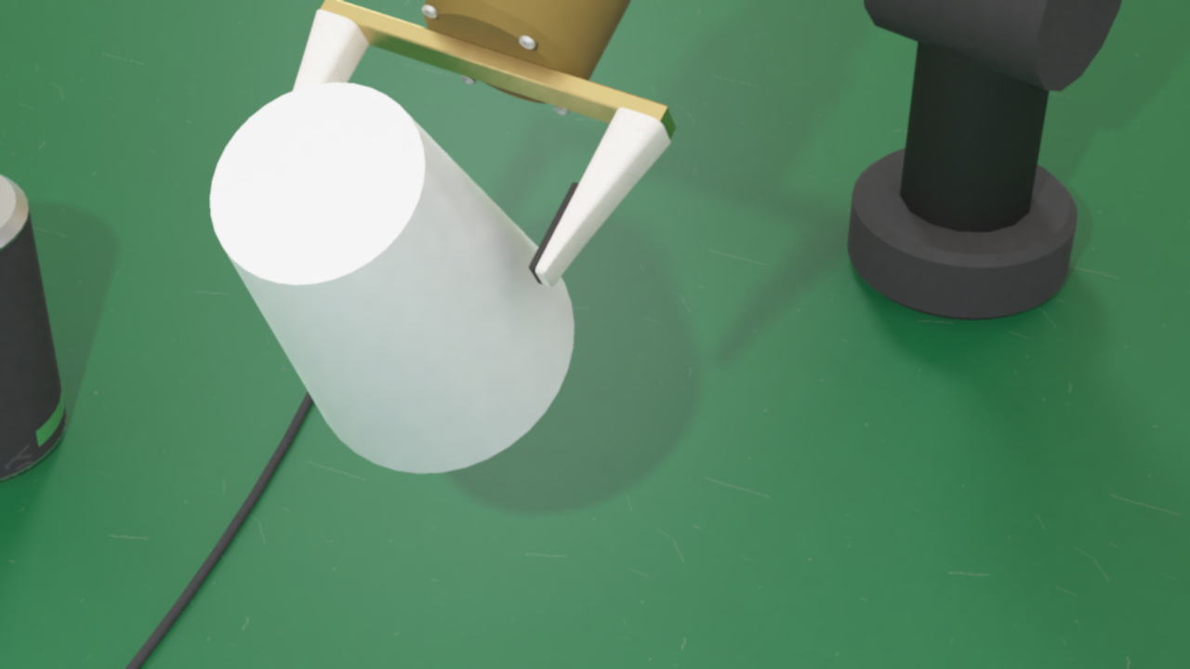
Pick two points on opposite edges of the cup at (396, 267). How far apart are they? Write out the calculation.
True size ≈ 7.4 cm
Edges: (286, 354), (488, 197)
Apparent size = √((488 - 286)² + (354 - 197)²) = 256 px
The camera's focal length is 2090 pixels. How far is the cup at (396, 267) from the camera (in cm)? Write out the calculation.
Depth = focal length × true size / apparent size = 2090 × 7.4 / 256 = 60.4 cm
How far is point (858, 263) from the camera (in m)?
0.937
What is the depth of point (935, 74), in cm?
87.8
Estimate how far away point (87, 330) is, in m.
0.905
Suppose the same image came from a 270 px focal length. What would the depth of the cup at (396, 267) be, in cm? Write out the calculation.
Depth = focal length × true size / apparent size = 270 × 7.4 / 256 = 7.8 cm
